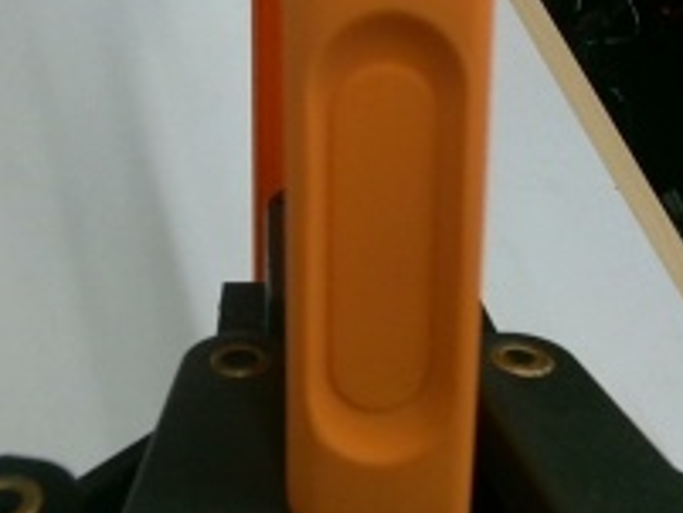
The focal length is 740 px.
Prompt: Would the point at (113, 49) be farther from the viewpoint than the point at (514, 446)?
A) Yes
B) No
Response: A) Yes

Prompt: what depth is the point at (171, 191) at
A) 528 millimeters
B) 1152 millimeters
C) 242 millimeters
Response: C) 242 millimeters

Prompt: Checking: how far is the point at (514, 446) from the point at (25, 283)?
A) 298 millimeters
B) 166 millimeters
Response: B) 166 millimeters

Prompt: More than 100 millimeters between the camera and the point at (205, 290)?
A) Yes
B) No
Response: A) Yes

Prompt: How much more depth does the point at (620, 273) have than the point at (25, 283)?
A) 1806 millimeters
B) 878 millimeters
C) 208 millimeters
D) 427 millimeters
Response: C) 208 millimeters

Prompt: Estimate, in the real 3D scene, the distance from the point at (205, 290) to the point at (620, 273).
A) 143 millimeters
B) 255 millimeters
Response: B) 255 millimeters

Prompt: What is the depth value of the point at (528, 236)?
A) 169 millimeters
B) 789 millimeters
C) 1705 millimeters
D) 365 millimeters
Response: D) 365 millimeters

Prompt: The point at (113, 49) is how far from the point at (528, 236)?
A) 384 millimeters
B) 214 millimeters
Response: B) 214 millimeters

